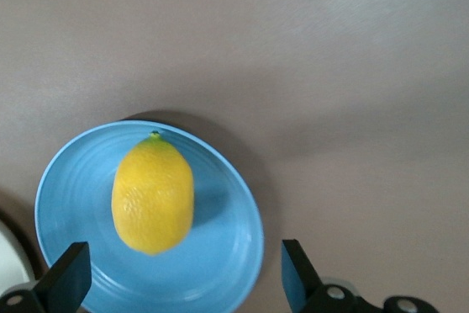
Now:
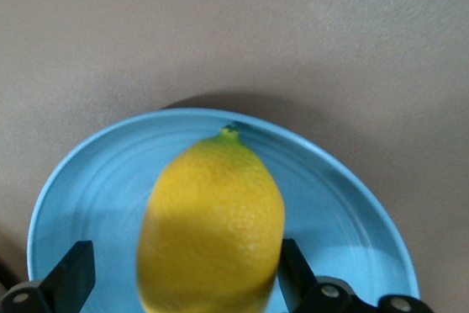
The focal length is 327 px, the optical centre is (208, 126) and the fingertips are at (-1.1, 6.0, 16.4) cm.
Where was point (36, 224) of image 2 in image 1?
[40, 198]
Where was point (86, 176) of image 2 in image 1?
[73, 162]
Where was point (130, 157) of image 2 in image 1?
[103, 149]
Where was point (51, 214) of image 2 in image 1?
[50, 189]
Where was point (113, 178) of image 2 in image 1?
[91, 163]
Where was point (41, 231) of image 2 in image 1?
[43, 202]
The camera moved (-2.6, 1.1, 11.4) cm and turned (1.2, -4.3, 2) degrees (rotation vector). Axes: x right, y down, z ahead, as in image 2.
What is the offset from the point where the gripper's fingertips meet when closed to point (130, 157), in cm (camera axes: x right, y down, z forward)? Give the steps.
Match in image 1: (103, 149)
Lens distortion: small
Corrected for the turn = (103, 149) rotated by (-1.2, 4.3, -2) degrees = (130, 159)
Parallax in y = 159 - 157 = 2 px, too small to triangulate
Estimated depth ≈ 17.9 cm
Right of the camera = (x - centre x) × depth / focal length = (130 - 208) × 17.9 / 327 = -4.3 cm
Down from the camera = (y - centre y) × depth / focal length = (157 - 126) × 17.9 / 327 = 1.7 cm
From the fingertips = (right, down, depth) - fingertips = (-4.3, 1.7, 17.9) - (-1.1, 6.0, 16.4) = (-3.2, -4.3, 1.5) cm
If I closed now, would that point be between the fingertips? no
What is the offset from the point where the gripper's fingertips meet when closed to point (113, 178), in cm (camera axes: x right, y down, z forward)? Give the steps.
Match in image 1: (91, 163)
Lens distortion: small
Corrected for the turn = (91, 163) rotated by (-1.2, 4.3, -2) degrees = (119, 173)
Parallax in x = 119 - 113 = 6 px, too small to triangulate
Estimated depth ≈ 18.6 cm
Right of the camera = (x - centre x) × depth / focal length = (113 - 208) × 18.6 / 327 = -5.4 cm
Down from the camera = (y - centre y) × depth / focal length = (178 - 126) × 18.6 / 327 = 3.0 cm
From the fingertips = (right, down, depth) - fingertips = (-5.4, 3.0, 18.6) - (-1.1, 6.0, 16.4) = (-4.3, -3.0, 2.2) cm
If I closed now, would that point be between the fingertips? no
